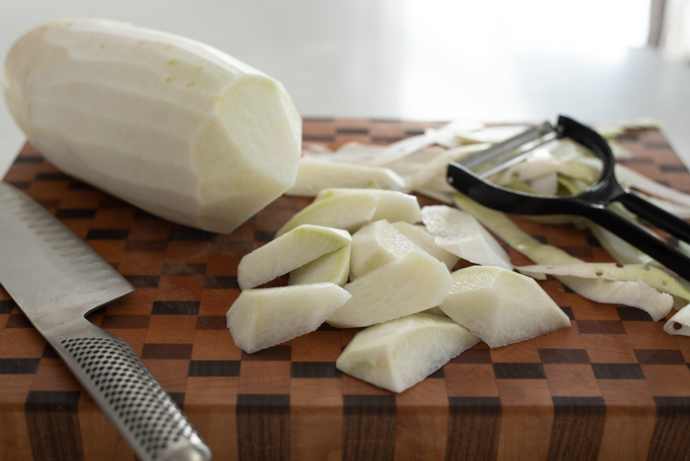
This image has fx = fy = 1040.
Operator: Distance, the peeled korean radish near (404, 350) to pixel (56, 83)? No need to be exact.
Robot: 10 inches.
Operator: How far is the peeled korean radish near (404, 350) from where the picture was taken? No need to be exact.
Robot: 18 inches.
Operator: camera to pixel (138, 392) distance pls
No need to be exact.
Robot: 16 inches.
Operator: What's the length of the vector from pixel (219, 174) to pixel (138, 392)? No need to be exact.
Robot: 5 inches.
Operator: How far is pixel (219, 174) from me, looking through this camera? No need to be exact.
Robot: 20 inches.
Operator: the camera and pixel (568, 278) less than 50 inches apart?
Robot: Yes.
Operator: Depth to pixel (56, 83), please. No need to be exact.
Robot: 22 inches.
